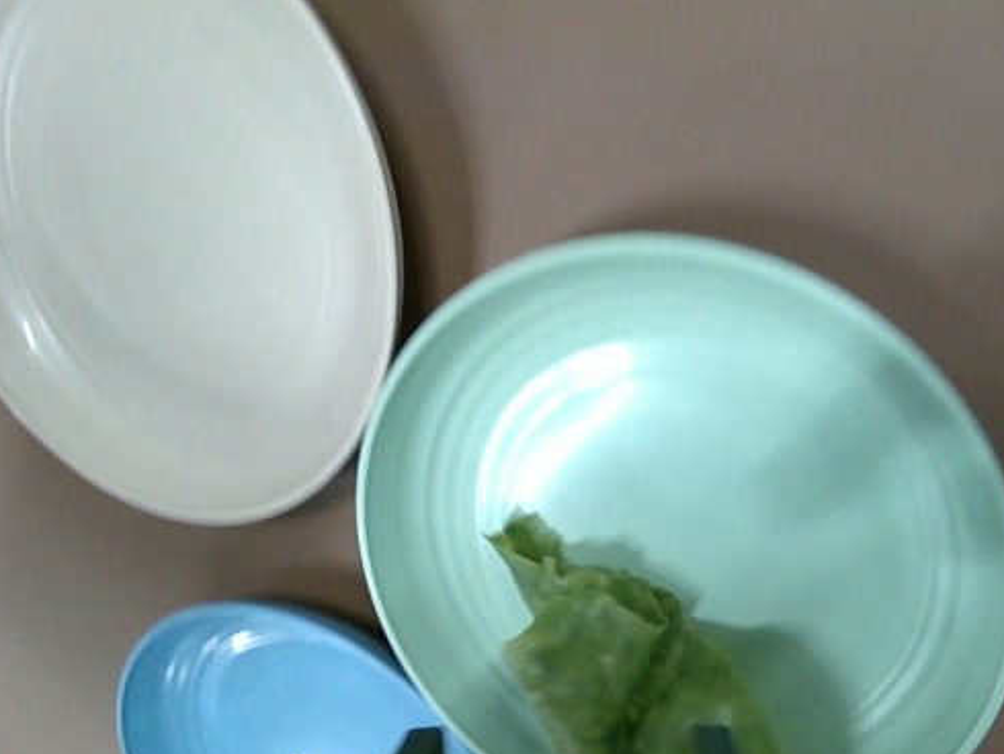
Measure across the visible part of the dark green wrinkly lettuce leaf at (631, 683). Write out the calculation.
Actual size ~ 5.7 cm
Opposite edges: (558, 751), (695, 625)
Size in pixels = sqrt((695 - 558)**2 + (751 - 625)**2) = 186 px
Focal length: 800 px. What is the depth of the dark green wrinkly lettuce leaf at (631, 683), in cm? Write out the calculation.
Distance = focal length * actual size / size in pixels = 800 * 5.7 / 186 = 24.5 cm
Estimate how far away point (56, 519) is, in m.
0.361
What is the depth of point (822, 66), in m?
0.189
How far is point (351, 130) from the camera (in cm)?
22.3
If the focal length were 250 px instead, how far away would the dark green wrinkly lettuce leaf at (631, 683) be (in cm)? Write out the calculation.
Distance = focal length * actual size / size in pixels = 250 * 5.7 / 186 = 7.7 cm
